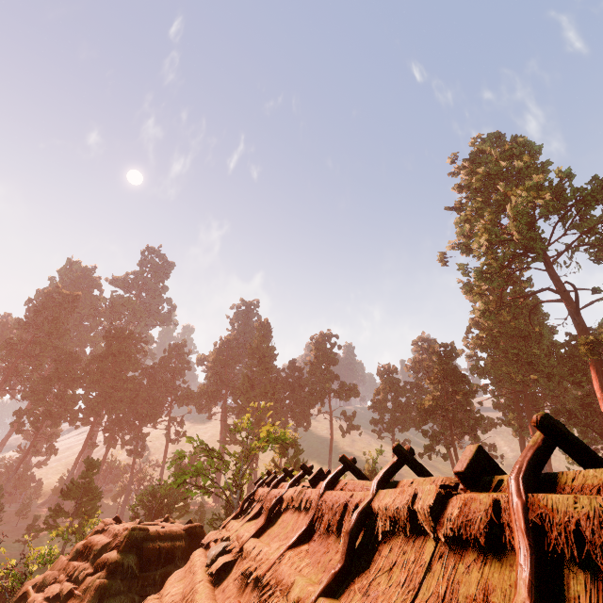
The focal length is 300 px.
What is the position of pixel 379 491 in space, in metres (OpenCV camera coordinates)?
(0.91, 2.21, 3.52)

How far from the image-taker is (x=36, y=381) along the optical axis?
48.0m

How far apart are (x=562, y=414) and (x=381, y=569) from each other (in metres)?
46.1

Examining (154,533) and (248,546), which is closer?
(248,546)

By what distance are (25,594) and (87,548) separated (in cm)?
265

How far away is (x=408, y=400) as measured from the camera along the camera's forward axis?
51.5 meters

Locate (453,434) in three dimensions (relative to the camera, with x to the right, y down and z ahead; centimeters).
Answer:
(1957, 1715, 3878)

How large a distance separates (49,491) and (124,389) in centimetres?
3485

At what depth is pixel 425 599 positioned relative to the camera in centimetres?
214

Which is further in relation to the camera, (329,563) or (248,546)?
(248,546)

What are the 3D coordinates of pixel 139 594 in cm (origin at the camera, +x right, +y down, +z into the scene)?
(-533, 965, 995)

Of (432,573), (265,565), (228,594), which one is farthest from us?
(228,594)

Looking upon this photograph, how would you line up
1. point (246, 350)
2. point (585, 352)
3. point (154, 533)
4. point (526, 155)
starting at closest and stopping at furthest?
point (154, 533) < point (585, 352) < point (526, 155) < point (246, 350)

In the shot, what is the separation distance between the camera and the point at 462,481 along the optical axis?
2.60 metres

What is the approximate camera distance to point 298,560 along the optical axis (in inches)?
154

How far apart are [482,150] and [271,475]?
175 feet

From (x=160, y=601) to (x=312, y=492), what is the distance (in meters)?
5.78

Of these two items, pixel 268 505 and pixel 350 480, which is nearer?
pixel 350 480

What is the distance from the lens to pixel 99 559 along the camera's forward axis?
34.2 feet

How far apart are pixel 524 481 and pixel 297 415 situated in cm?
5576

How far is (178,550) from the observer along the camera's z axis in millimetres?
11562

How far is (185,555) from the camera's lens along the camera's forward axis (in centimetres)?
1178

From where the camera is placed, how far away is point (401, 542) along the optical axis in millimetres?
2803
